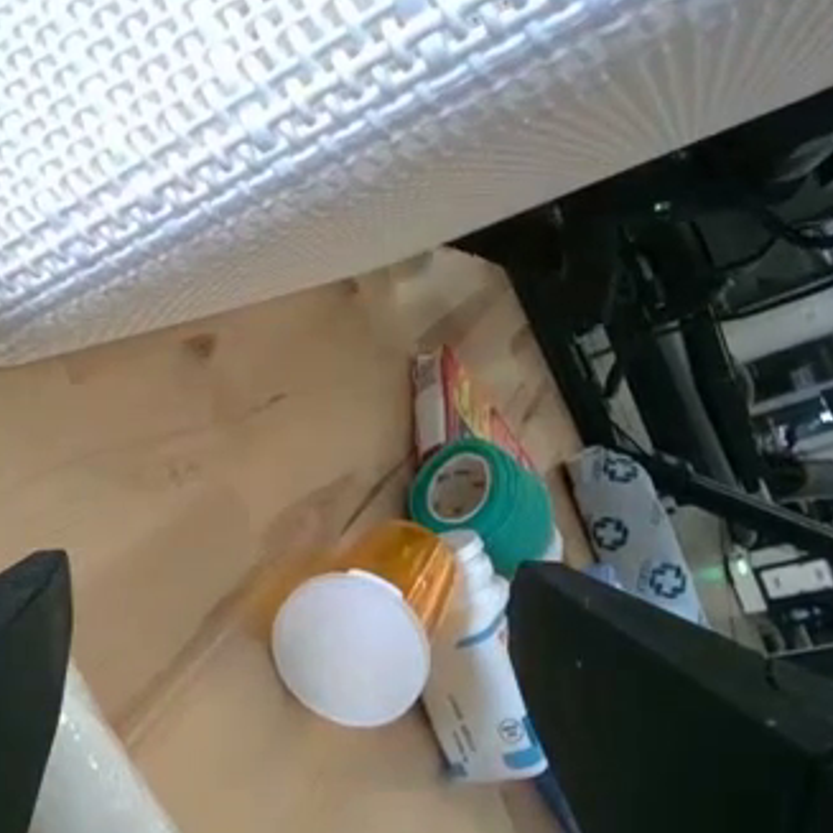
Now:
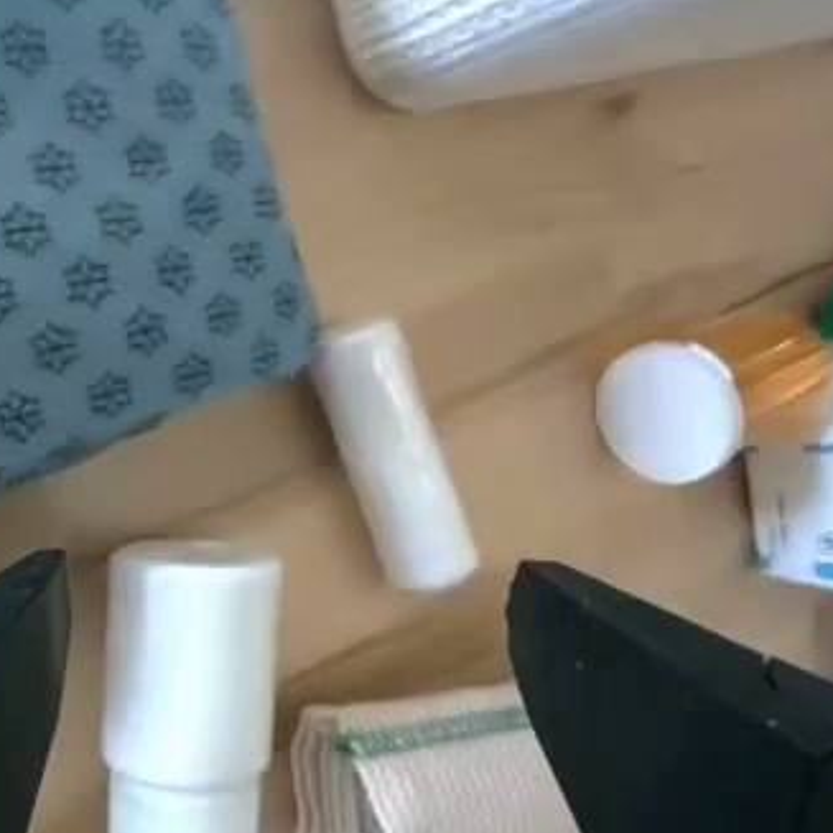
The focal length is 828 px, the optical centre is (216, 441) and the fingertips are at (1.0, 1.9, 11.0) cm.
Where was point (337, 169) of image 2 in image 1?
out of view
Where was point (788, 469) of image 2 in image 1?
[450, 671]
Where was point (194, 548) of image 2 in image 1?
out of view
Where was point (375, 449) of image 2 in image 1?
[86, 824]
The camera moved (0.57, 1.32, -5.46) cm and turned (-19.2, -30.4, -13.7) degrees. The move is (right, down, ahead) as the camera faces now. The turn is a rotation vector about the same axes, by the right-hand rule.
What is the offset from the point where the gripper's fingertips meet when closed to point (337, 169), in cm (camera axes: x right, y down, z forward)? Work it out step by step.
Match in image 1: out of view, so can't triangulate
Depth by eye ≈ 20.2 cm
Right of the camera = (x − centre x) × depth ÷ focal length = (337 − 216) × 20.2 ÷ 828 = 3.0 cm
Down from the camera = (y − centre y) × depth ÷ focal length = (169 − 441) × 20.2 ÷ 828 = -6.6 cm
From the fingertips = (right, down, depth) − fingertips = (3.0, -6.6, 20.2) − (1.0, 1.9, 11.0) = (2.0, -8.5, 9.2) cm
Would the fingertips close on that exact spot? no
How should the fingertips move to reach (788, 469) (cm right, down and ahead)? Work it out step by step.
Match in image 1: (450, 671)
Lens distortion: small
Without the rotation = (450, 671) rotated by (19.2, 30.4, 13.7) degrees = (984, 539)
Disparity in x = 984 − 788 = 196 px
Pixels from centre = 984 − 216 = 768 px
Depth = (focal length × move right − pixels from centre × move ahead) ÷ disparity = (828 × 0.57 − 768 × (-5.46)) ÷ 196 = (471.96 − (-4193.28)) ÷ 196 = 4665.24 ÷ 196 = 23.8 cm
Right of the camera ≈ 16.7 cm
Down from the camera ≈ 0.8 cm
From the fingertips = (right, down, depth) − fingertips = (16.7, 0.8, 23.8) − (1.0, 1.9, 11.0) = (15.7, -1.1, 12.8) cm
Would the fingertips close on that exact spot? no
